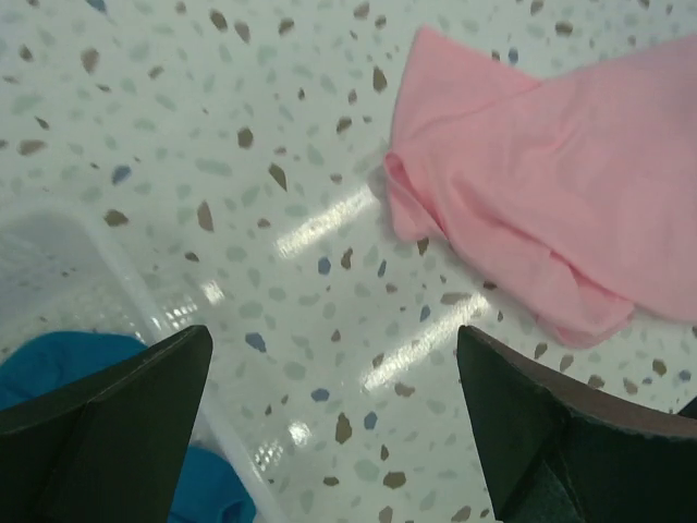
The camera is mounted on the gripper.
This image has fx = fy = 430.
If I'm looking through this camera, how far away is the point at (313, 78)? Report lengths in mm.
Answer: 397 millimetres.
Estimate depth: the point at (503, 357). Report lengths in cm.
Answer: 11.0 centimetres.
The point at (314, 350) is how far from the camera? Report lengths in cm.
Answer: 37.7 centimetres.
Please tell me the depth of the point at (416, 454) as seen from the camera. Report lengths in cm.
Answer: 38.6 centimetres.
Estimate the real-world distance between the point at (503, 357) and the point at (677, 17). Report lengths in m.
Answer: 0.580 metres.
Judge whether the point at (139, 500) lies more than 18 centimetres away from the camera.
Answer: No.
